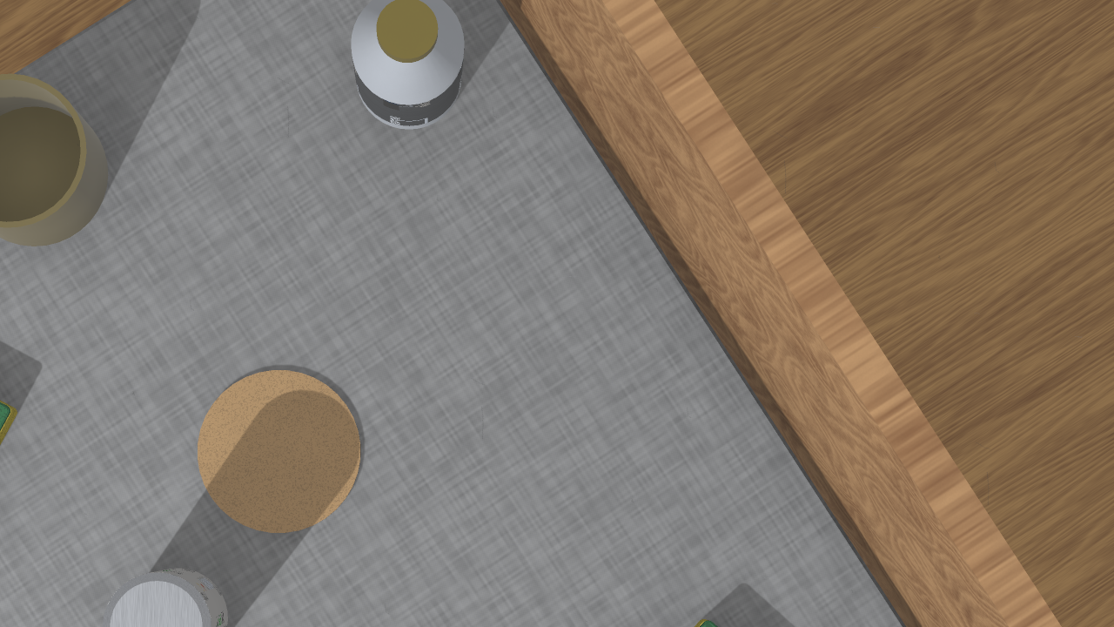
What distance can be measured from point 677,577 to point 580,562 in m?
0.053

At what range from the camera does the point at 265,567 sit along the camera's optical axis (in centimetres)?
162.2

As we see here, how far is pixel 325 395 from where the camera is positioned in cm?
162.5

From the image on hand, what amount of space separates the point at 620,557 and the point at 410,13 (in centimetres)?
33.2

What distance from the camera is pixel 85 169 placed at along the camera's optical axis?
5.031ft

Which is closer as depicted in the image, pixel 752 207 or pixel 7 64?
pixel 752 207

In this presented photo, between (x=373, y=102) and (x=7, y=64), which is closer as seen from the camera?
(x=373, y=102)

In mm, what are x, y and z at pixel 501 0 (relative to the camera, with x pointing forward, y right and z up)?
(1715, -31, 176)

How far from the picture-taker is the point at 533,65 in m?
1.646

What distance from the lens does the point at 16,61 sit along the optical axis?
232.3 cm

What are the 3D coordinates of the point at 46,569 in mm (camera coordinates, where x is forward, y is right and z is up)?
(1617, -271, -136)

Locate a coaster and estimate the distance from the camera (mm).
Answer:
[278, 451], 1622 mm

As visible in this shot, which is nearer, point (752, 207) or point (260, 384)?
point (752, 207)

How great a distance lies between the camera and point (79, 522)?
1619mm

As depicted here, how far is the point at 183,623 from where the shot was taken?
148.5 cm

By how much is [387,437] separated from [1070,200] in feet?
2.902

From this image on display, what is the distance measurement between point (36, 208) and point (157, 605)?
25.7cm

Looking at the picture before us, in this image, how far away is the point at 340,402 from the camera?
1.625 meters
